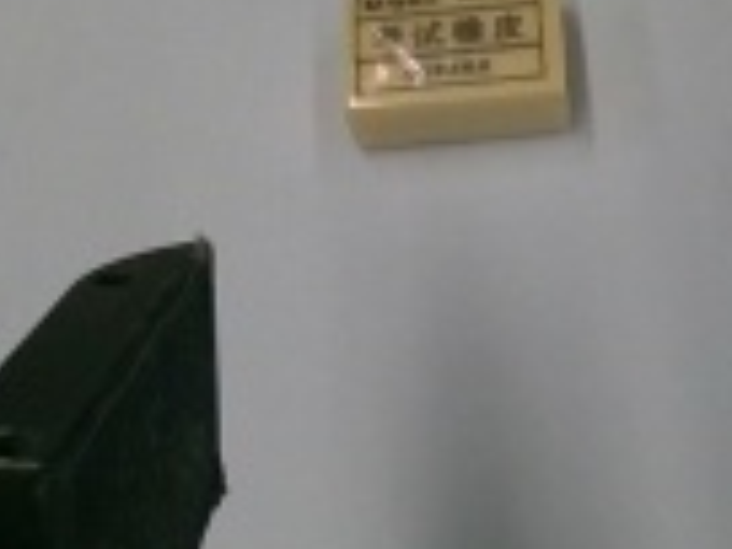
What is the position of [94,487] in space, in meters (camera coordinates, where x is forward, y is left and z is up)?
(0.075, 0.017, -0.013)

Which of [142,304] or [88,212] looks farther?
[88,212]

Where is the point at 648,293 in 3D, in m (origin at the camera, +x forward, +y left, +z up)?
(0.163, -0.040, -0.003)

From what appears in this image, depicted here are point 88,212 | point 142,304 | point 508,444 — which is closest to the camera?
point 142,304

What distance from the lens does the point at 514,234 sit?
0.170 m

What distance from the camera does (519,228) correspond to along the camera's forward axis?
17.0 cm

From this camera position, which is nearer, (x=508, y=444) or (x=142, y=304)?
(x=142, y=304)

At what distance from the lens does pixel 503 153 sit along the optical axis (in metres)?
0.175

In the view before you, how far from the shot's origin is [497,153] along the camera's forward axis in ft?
0.574

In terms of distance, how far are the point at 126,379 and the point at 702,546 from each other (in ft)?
0.311

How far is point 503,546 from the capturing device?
0.505ft

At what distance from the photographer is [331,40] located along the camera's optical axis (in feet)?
0.615

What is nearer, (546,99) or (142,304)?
(142,304)

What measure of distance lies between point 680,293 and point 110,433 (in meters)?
0.104

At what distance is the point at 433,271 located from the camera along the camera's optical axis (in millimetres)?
170

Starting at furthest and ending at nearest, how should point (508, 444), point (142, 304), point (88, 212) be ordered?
point (88, 212) → point (508, 444) → point (142, 304)

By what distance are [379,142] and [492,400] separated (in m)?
0.043

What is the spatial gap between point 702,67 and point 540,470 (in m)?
0.066

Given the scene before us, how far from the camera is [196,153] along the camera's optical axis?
185 millimetres

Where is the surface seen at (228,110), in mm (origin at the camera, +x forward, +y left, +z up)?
(186, 21, 26)

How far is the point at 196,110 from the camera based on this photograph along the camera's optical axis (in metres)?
0.187
